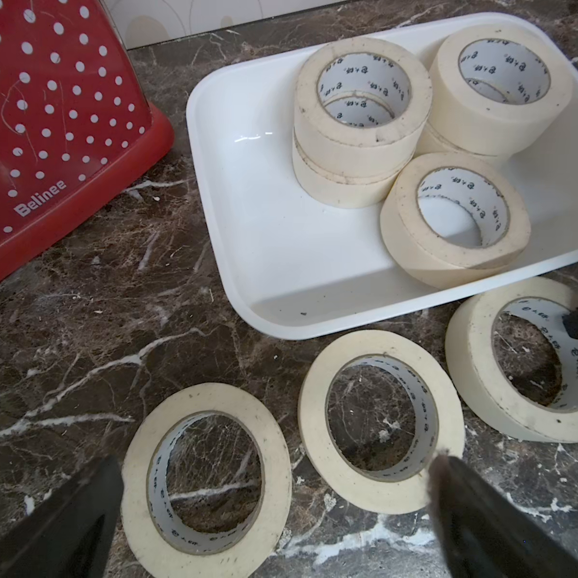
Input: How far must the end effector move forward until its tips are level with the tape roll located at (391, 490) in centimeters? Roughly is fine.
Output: 7
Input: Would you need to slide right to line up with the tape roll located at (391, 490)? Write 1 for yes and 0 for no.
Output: 1
